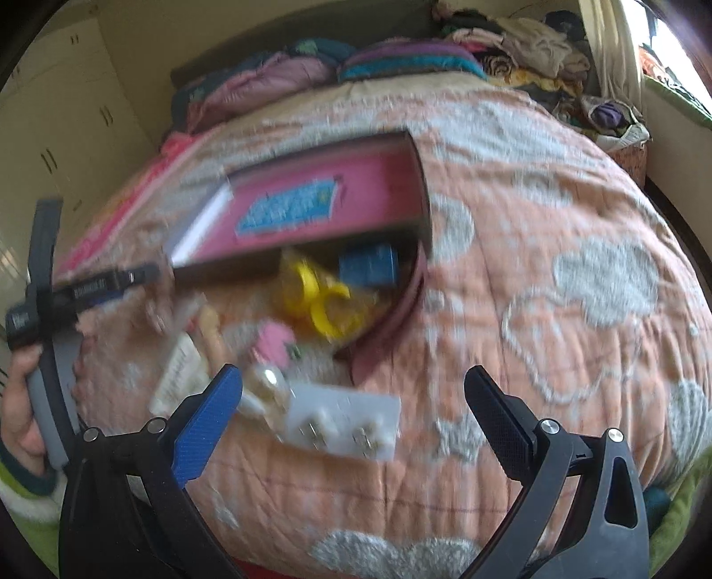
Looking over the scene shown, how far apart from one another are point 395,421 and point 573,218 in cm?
25.5

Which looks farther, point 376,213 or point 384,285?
point 376,213

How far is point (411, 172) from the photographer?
29.5cm

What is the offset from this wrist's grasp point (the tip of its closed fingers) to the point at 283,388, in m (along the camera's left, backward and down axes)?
(0.044, -0.028, 0.022)

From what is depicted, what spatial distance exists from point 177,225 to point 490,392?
47.9cm

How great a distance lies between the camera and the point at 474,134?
1.165ft

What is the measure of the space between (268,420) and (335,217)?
201mm

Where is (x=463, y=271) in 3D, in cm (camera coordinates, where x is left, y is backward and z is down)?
(-8.4, -19.8, -1.6)

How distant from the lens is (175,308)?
0.831 feet

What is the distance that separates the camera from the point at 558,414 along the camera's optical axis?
12.0 cm

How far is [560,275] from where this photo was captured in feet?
0.57

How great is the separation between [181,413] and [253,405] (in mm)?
77

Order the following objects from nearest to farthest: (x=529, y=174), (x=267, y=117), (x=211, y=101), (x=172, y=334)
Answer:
(x=172, y=334)
(x=529, y=174)
(x=267, y=117)
(x=211, y=101)

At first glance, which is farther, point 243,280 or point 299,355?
point 243,280

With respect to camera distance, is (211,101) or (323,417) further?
(211,101)

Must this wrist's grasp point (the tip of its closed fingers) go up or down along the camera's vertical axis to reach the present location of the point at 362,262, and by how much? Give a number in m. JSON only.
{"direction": "up", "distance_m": 0.058}

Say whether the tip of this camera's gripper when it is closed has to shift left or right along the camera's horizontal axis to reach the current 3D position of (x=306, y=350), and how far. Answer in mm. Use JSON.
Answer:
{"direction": "left", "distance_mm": 36}

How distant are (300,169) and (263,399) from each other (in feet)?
1.10

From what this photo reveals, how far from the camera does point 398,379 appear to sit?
16.5 centimetres

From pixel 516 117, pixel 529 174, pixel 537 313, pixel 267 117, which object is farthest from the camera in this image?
pixel 267 117

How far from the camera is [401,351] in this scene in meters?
0.18

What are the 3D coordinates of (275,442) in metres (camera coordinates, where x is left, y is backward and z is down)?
(0.052, -0.157, 0.100)

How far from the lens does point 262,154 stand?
47.9cm

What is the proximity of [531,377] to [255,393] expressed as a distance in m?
0.17

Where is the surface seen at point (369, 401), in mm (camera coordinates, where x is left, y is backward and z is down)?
(-8, -142, 60)

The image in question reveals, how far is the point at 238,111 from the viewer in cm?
104.6

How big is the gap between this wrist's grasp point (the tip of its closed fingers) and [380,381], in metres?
0.05
